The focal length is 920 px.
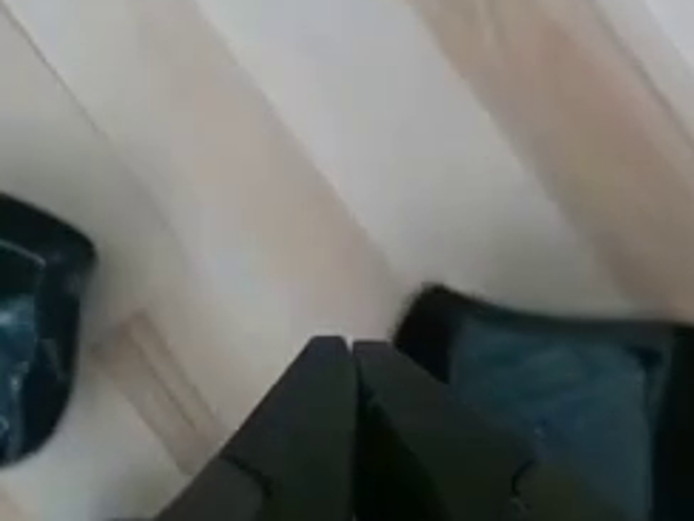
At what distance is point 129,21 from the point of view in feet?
0.806

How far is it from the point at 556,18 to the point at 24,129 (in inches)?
5.84

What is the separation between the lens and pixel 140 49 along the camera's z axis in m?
0.247

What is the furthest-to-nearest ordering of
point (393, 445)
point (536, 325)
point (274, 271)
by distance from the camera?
point (274, 271), point (536, 325), point (393, 445)

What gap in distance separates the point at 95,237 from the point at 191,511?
20.7 cm

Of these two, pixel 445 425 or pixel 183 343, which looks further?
pixel 183 343

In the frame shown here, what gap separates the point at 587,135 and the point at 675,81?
24 mm

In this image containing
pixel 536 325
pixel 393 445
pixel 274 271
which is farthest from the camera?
pixel 274 271

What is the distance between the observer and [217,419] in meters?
0.270

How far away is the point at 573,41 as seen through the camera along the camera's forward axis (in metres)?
0.233

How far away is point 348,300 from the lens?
256mm

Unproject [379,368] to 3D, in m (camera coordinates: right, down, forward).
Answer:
(0.003, 0.011, 0.099)

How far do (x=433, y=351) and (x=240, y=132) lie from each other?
8.1cm

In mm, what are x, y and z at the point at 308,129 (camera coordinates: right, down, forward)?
(-11, -35, 247)

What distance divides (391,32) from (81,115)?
0.090 m

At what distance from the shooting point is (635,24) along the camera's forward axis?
23.0 centimetres

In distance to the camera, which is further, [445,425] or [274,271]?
[274,271]

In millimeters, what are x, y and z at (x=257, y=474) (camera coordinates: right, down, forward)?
(-7, 17, 72)

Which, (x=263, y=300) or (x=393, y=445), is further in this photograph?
(x=263, y=300)

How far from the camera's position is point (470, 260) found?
250mm

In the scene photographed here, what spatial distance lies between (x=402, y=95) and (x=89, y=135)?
0.088 metres

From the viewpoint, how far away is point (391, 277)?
0.253 m

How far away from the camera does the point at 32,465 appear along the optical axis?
0.928ft
